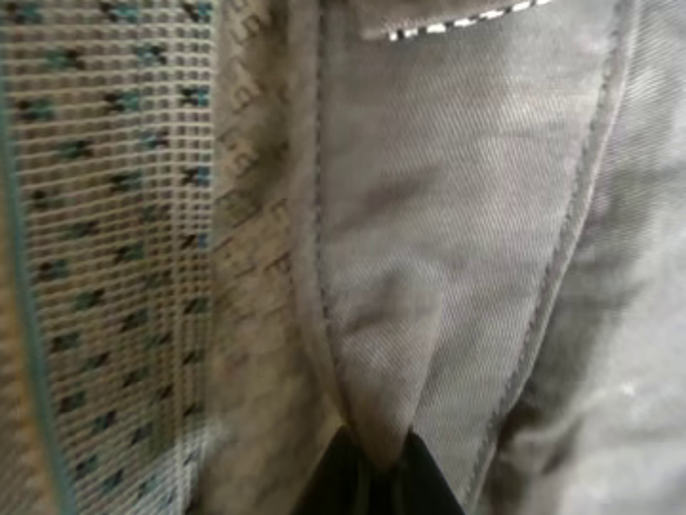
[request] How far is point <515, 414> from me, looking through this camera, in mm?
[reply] 114 millimeters
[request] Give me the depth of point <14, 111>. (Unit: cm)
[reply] 7.5 centimeters
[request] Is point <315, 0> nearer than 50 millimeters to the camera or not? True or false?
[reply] false
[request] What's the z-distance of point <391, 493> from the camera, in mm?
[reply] 79 millimeters
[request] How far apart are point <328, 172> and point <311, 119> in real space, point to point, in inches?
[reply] 0.3 inches
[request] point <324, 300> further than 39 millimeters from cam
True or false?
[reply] true
